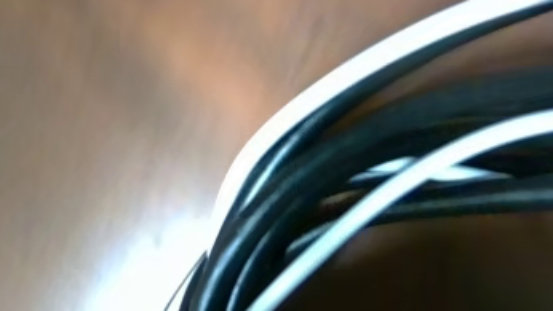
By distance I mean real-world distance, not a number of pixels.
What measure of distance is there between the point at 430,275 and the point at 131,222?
0.056 m

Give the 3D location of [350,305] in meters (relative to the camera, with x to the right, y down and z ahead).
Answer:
(0.013, 0.027, 0.093)

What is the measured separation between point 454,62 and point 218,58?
4.0cm

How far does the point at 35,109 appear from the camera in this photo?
0.341 ft

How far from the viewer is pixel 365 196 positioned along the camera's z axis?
0.084 m

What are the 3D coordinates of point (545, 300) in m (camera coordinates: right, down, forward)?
(0.042, 0.023, 0.089)

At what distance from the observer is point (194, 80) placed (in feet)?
0.325

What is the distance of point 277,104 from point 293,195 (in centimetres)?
2.0

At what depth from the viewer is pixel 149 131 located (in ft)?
0.328

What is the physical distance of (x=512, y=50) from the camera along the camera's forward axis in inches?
3.44

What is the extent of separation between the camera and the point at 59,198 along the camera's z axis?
10.2 centimetres

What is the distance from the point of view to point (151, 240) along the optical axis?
9.9cm

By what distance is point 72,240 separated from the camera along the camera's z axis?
10.2cm

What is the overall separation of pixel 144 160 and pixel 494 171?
0.198 feet

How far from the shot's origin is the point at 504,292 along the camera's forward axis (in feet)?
0.293

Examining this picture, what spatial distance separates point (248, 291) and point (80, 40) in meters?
0.061

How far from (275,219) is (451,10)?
0.042 metres

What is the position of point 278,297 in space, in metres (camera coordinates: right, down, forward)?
(0.000, 0.022, 0.081)
